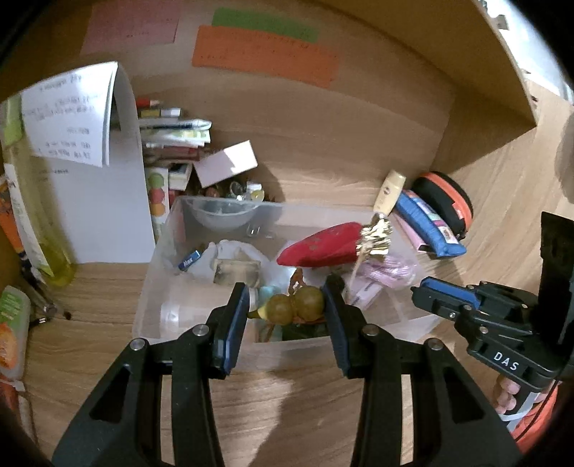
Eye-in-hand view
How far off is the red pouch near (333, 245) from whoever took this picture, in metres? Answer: 0.171
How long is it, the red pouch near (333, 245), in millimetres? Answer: 66
